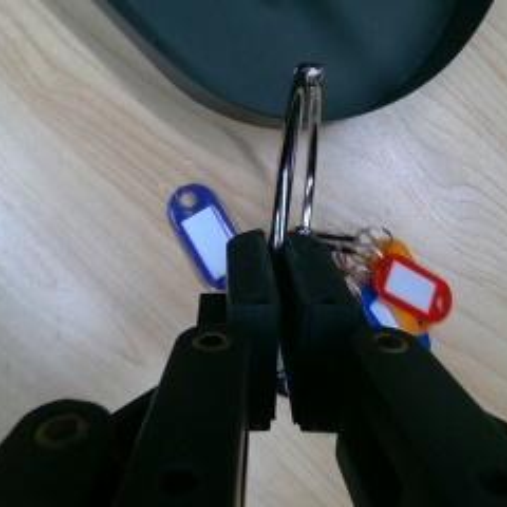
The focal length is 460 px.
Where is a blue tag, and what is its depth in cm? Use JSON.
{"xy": [205, 233], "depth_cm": 19.1}
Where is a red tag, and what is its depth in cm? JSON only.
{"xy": [415, 288], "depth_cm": 20.4}
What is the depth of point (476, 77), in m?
0.204
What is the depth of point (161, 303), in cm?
19.9
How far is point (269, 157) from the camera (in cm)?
19.6
